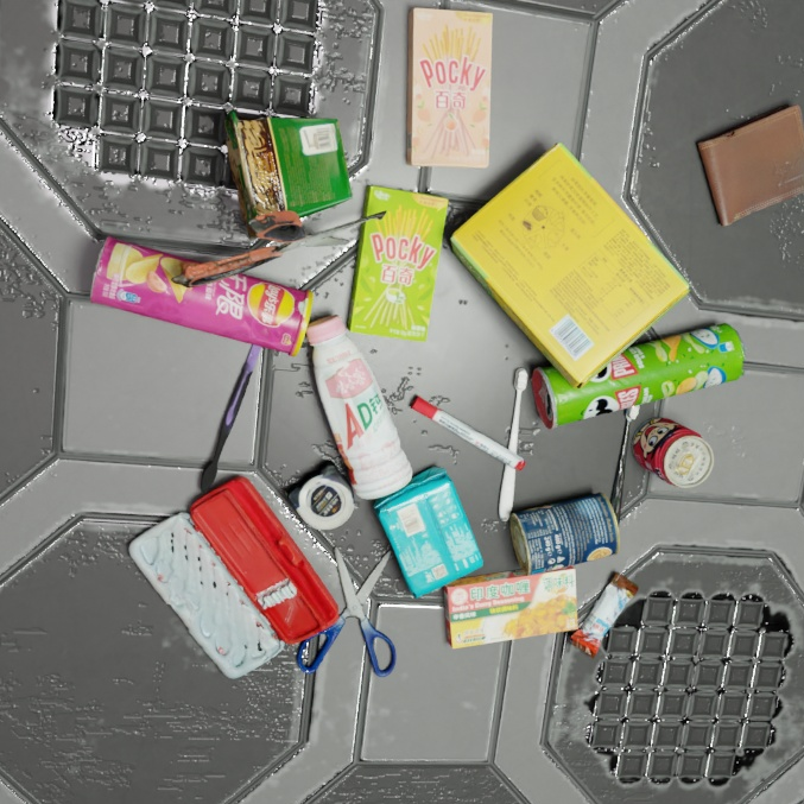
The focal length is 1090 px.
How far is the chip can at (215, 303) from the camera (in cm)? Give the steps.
Edge pixels: (95, 268), (307, 326)
Physical span parallel to the image plane ≈ 22.3 cm
Apparent span = √((307 − 95)² + (326 − 268)²) = 220 px
Depth = focal length × physical span ÷ apparent span = 1090 × 22.3 ÷ 220 = 110.5 cm
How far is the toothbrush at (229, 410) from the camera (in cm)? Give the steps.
Edge pixels: (256, 345), (201, 493)
Physical span parallel to the image plane ≈ 17.0 cm
Apparent span = √((256 − 201)² + (493 − 345)²) = 158 px
Depth = focal length × physical span ÷ apparent span = 1090 × 17.0 ÷ 158 = 117.3 cm
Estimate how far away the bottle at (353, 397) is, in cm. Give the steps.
Edge pixels: (320, 317), (389, 496)
Physical span parallel to the image plane ≈ 20.5 cm
Apparent span = √((389 − 320)² + (496 − 317)²) = 192 px
Depth = focal length × physical span ÷ apparent span = 1090 × 20.5 ÷ 192 = 116.4 cm
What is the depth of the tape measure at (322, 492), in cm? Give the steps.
Edge pixels: (299, 519), (347, 481)
Physical span parallel to the image plane ≈ 6.7 cm
Apparent span = √((347 − 299)² + (519 − 481)²) = 61 px
Depth = focal length × physical span ÷ apparent span = 1090 × 6.7 ÷ 61 = 119.7 cm
